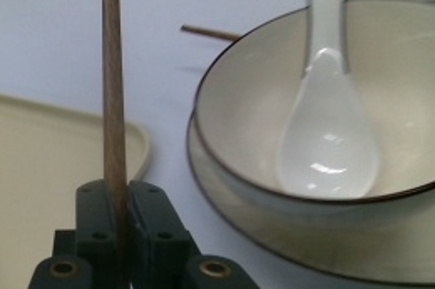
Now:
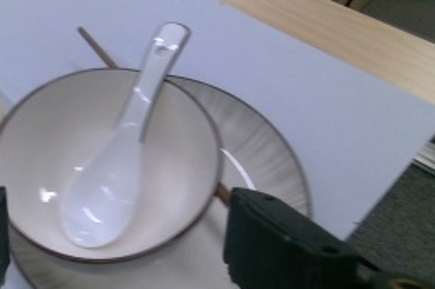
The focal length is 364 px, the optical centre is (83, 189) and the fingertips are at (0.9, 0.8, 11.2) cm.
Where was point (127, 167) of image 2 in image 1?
[343, 104]
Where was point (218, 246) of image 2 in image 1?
out of view
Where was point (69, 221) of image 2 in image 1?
[309, 184]
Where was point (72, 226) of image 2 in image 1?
[318, 186]
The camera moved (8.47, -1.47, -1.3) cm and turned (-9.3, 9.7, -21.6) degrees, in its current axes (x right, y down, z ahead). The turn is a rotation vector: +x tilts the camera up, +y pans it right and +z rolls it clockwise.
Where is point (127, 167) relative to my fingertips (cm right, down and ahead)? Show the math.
Match in image 1: (343, 104)
Lens distortion: small
Corrected for the turn = (343, 104) rotated by (9.3, -9.7, 21.6) degrees = (288, 138)
Parallax in x = 288 − 127 = 161 px
Pixels from centre = 288 − 83 = 205 px
Depth = (focal length × move right − pixels from centre × move ahead) ÷ parallax = (364 × 8.47 − 205 × (-1.3)) ÷ 161 = (3083.08 − (-266.5)) ÷ 161 = 3349.58 ÷ 161 = 20.8 cm
Right of the camera = (x − centre x) × depth ÷ focal length = (127 − 83) × 20.8 ÷ 364 = 2.5 cm
Down from the camera = (y − centre y) × depth ÷ focal length = (167 − 189) × 20.8 ÷ 364 = -1.3 cm
From the fingertips = (right, down, depth) − fingertips = (2.5, -1.3, 20.8) − (0.9, 0.8, 11.2) = (1.6, -2.1, 9.6) cm
Between the fingers? no
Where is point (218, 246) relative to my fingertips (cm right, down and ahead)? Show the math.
Match in image 1: out of view, so can't triangulate
Depth ≈ 21.6 cm
Right of the camera = (x − centre x) × depth ÷ focal length = (218 − 83) × 21.6 ÷ 364 = 8.0 cm
Down from the camera = (y − centre y) × depth ÷ focal length = (246 − 189) × 21.6 ÷ 364 = 3.4 cm
From the fingertips = (right, down, depth) − fingertips = (8.0, 3.4, 21.6) − (0.9, 0.8, 11.2) = (7.1, 2.6, 10.4) cm
Between the fingers? no
